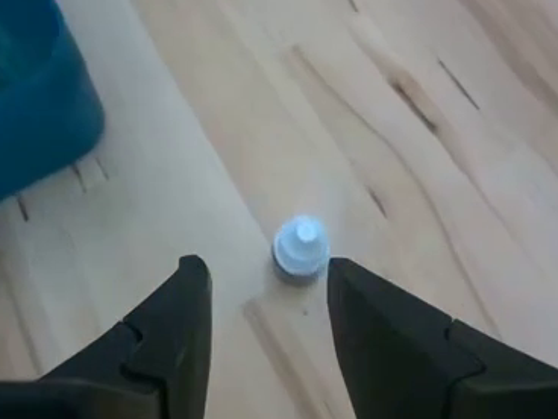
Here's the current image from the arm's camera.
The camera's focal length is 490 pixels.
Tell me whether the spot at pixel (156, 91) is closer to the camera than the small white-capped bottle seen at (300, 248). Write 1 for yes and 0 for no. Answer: 0
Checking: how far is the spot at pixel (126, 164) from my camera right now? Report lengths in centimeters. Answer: 19.8
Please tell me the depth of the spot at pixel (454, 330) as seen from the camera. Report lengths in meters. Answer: 0.075
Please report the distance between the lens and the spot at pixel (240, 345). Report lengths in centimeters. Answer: 18.0
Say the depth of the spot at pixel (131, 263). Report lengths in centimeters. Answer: 18.7
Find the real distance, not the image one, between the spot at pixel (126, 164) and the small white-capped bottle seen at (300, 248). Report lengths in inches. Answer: 3.6
